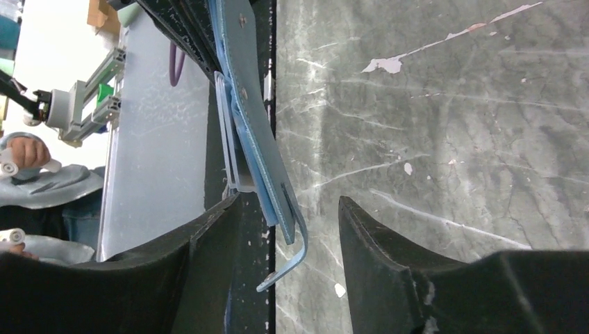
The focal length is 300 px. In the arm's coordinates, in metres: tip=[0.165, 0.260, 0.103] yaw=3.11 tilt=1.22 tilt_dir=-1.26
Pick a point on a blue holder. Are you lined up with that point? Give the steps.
Blue holder: at (262, 179)
Where the gripper would land if lowered vertically: (288, 203)
Gap right in the picture ≈ -0.003 m
Gap up in the picture ≈ 0.011 m
Picture right, in the arm's axes = (cos(yaw), sin(yaw)) = (cos(3.11), sin(3.11)) = (-1.000, 0.032)
Picture up, in the arm's axes = (-sin(yaw), cos(yaw)) = (-0.032, -1.000)
Move = gap right * picture right + gap up * picture up = -0.003 * (-1.000, 0.032) + 0.011 * (-0.032, -1.000) = (0.003, -0.011) m
Target = tip + move = (0.165, 0.260) + (0.003, -0.011) = (0.168, 0.249) m
Distance to move = sqrt(0.003^2 + (-0.011)^2) = 0.011 m
Lined up (within 0.02 m)? 0.011 < 0.02, so yes
